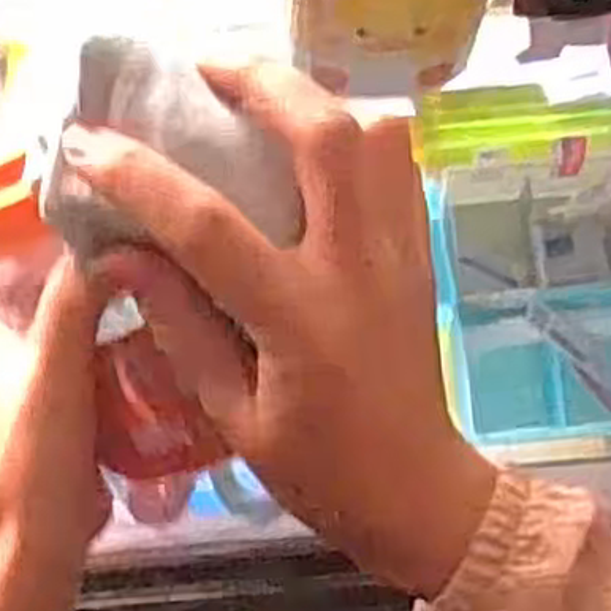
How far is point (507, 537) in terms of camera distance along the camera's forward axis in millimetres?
345

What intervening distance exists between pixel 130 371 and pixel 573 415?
37.3 cm

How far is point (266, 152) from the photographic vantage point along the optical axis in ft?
1.024

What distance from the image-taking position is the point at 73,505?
368mm

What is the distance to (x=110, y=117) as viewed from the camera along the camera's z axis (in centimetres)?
30.5

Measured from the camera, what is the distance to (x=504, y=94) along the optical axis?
37.21 inches

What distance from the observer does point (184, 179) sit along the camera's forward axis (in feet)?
0.949

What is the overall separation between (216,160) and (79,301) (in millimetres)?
61

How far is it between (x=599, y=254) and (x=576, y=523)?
0.398 meters

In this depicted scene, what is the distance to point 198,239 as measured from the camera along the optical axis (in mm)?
290

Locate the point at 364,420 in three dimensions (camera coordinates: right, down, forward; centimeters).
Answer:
(1.6, 3.2, 31.9)

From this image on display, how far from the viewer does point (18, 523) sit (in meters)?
0.354

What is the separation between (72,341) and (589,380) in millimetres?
422

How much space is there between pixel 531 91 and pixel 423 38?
43.2 cm

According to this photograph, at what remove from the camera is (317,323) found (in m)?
0.304

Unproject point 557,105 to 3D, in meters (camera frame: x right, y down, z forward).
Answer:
(0.208, -0.166, 0.942)

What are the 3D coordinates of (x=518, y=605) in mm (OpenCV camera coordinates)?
(61, 87, 336)
